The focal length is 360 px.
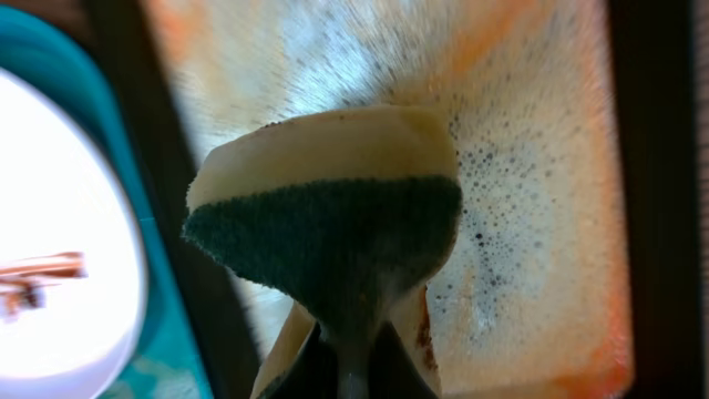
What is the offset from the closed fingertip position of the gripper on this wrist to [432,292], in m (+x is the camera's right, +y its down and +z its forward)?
(0.038, 0.009, 0.073)

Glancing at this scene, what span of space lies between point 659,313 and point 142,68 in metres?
0.247

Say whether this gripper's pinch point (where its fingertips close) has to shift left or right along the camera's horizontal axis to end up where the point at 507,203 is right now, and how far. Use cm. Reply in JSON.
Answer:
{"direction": "right", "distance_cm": 6.8}

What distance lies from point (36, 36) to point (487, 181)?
19.8 cm

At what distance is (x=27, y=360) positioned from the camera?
19.1 centimetres

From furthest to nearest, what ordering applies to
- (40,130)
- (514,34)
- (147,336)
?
(147,336) → (40,130) → (514,34)

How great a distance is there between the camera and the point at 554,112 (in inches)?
5.74

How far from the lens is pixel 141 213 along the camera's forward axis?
6.36 inches

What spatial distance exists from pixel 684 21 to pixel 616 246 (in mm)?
91

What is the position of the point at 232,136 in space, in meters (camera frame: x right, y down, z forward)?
(-0.051, -0.026, 0.154)

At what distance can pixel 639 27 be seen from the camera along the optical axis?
13.6cm

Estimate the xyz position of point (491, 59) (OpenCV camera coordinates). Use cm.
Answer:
(5.6, -5.5, 14.2)

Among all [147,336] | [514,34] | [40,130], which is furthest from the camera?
[147,336]

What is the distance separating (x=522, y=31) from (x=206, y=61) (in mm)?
127

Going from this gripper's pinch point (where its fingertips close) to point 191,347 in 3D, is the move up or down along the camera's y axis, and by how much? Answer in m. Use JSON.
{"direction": "down", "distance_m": 0.038}

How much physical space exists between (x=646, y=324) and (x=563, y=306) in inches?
1.38

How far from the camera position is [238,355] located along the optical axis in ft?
0.585

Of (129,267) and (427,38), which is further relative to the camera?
(129,267)

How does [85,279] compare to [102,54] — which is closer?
[102,54]

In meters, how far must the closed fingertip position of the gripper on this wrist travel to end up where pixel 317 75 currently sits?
0.101

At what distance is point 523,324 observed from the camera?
16.8 cm

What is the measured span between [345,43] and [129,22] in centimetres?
8.7

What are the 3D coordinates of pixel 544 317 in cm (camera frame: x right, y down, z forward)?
(9.0, 5.6, 16.7)

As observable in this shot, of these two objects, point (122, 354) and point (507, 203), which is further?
point (122, 354)

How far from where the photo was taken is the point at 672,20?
13.5 centimetres

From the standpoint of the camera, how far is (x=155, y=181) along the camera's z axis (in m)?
0.161

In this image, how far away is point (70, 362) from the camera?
189 millimetres
